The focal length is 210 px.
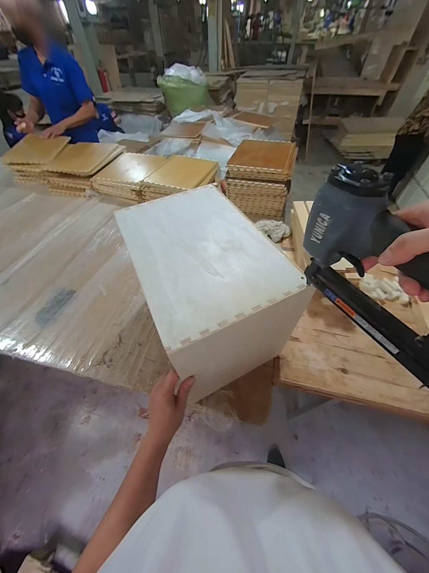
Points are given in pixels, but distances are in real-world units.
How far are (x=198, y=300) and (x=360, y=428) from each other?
1.380m

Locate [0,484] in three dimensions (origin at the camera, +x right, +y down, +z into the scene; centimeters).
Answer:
(-99.0, 91.4, 99.2)

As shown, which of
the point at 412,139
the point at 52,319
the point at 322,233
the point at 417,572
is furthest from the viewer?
the point at 412,139

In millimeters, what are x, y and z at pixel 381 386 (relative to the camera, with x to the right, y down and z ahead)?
(441, 263, 566)

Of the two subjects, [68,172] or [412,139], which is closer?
[68,172]

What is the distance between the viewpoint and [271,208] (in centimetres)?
100.6

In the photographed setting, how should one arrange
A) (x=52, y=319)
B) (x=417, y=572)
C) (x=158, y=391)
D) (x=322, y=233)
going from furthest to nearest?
(x=417, y=572)
(x=52, y=319)
(x=158, y=391)
(x=322, y=233)

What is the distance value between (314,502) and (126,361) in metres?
0.538

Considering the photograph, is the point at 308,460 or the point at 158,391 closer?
the point at 158,391

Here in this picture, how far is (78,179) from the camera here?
3.938ft

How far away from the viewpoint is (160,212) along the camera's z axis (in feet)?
1.663

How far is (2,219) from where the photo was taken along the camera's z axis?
1000mm

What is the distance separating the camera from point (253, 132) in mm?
1826

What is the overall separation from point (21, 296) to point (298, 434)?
1.417m

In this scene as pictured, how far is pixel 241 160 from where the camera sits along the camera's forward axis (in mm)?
1010

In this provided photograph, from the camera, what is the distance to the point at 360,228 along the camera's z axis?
23.1 centimetres

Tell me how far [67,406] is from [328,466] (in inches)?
56.65

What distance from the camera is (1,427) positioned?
1120 millimetres

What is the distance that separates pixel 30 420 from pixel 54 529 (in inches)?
19.79

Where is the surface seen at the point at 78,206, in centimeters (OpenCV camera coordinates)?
(-71.5, -42.1, 112.6)

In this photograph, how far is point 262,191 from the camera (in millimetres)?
963

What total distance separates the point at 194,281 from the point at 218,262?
0.063 m
